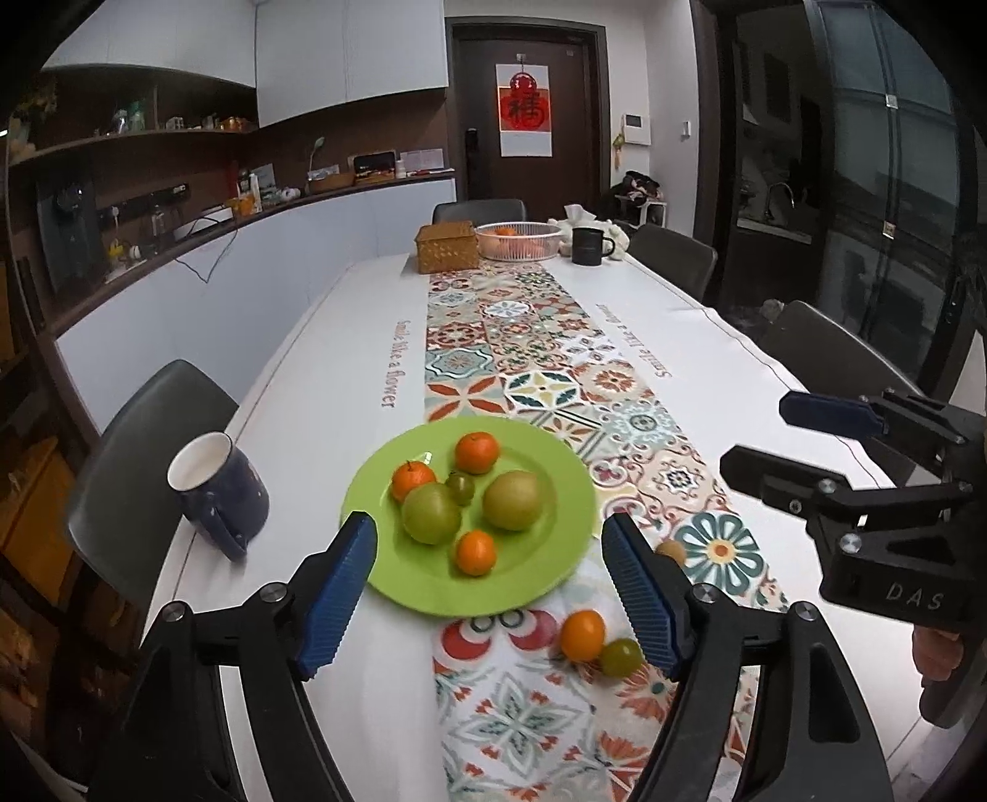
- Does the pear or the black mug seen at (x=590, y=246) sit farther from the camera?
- the black mug
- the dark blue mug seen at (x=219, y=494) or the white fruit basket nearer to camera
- the dark blue mug
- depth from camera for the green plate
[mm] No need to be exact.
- 272 millimetres
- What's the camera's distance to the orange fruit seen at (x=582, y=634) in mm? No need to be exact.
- 210 millimetres
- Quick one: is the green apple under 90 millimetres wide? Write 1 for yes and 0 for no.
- 1
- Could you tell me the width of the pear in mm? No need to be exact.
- 48 millimetres
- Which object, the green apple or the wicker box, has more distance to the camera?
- the wicker box
